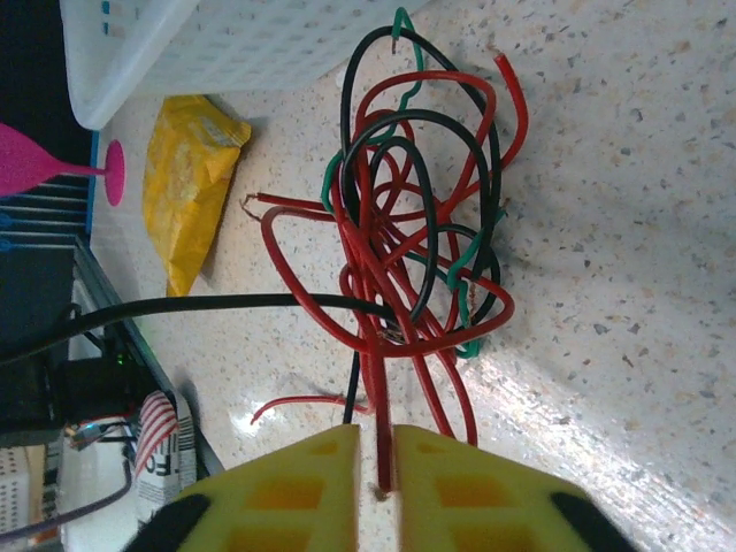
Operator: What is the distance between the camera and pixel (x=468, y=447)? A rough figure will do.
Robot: about 0.08 m
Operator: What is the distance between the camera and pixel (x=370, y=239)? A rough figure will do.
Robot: about 0.14 m
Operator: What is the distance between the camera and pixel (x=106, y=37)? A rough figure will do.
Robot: about 0.20 m
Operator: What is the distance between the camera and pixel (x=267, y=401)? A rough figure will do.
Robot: about 0.29 m
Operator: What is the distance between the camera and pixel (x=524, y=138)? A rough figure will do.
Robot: about 0.16 m
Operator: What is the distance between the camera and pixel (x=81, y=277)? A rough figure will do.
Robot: about 0.65 m
